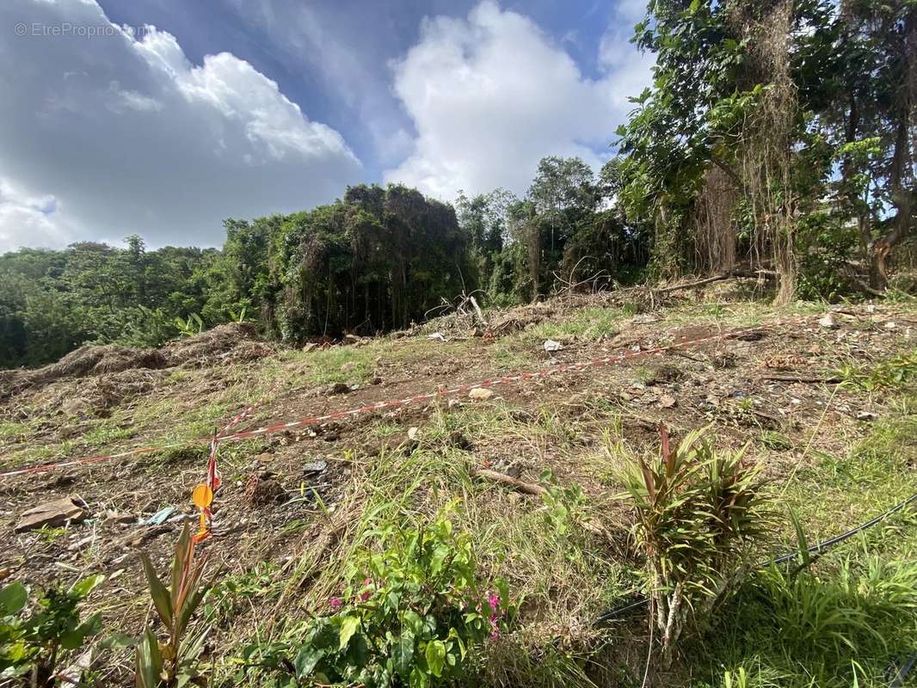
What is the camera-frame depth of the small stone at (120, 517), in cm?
181.8
